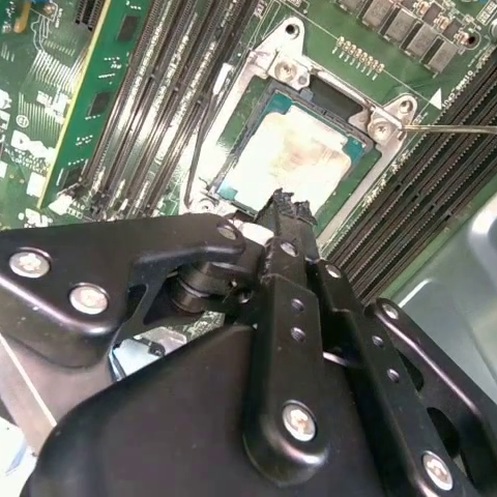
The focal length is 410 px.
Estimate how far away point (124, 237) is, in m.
0.09
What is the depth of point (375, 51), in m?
0.16
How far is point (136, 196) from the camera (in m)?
0.19
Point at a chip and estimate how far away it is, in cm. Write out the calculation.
Position in the image: (291, 155)
Opposite edges: (247, 143), (329, 196)
Apparent size = sqrt((329 - 247)^2 + (196 - 143)^2) = 98 px
Physical size ≈ 4.3 cm
Distance from the camera = focal length * physical size / apparent size = 410 * 4.3 / 98 = 18.0 cm
